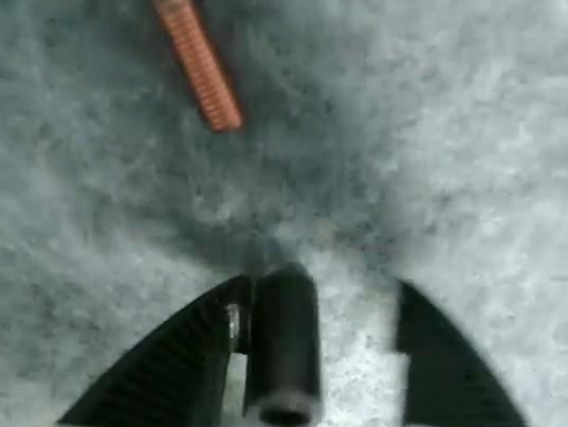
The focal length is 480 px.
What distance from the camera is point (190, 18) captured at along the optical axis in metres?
0.099

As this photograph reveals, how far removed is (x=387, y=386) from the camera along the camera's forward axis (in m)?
0.136

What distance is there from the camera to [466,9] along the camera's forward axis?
10.2 centimetres

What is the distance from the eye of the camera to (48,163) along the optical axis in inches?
4.56

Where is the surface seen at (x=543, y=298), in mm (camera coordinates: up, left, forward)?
(-22, -68, 126)

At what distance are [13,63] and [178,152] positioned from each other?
0.041 meters

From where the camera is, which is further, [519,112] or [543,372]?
[543,372]

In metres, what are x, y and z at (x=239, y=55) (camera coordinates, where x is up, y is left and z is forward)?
(0.035, 0.010, 0.106)

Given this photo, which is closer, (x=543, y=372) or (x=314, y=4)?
(x=314, y=4)

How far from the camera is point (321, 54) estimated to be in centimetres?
10.5

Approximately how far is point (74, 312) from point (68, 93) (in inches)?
2.32

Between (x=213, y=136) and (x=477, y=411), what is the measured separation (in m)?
0.078

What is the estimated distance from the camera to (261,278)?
0.125 m

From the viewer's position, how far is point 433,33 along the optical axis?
4.07 inches

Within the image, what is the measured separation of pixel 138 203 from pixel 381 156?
6.1cm

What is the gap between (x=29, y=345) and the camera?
137 mm
